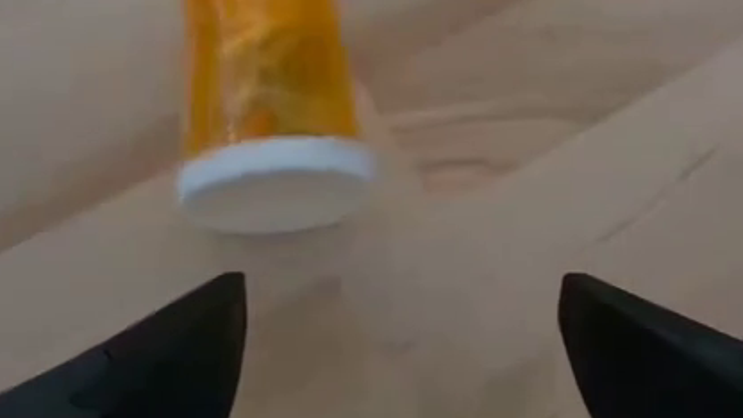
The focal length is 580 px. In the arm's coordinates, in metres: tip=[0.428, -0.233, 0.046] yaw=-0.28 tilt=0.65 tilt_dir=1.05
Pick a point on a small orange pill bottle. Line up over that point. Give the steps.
Small orange pill bottle: pixel (277, 170)
Going straight down, the gripper lands at: (364, 322)
Gap right in the picture: about -0.026 m
Gap up in the picture: about 0.027 m
Picture right, in the arm's axes = (cos(yaw), sin(yaw)) = (cos(-0.28), sin(-0.28)) = (0.961, -0.276)
Picture up, in the arm's axes = (-sin(yaw), cos(yaw)) = (0.276, 0.961)
Move = gap right * picture right + gap up * picture up = -0.026 * (0.961, -0.276) + 0.027 * (0.276, 0.961) = (-0.018, 0.033) m
Target = tip + move = (0.428, -0.233) + (-0.018, 0.033) = (0.410, -0.200) m
Length of the move = sqrt((-0.018)^2 + 0.033^2) = 0.038 m
Already lined up (within 0.02 m)? 0.038 >= 0.02, so no
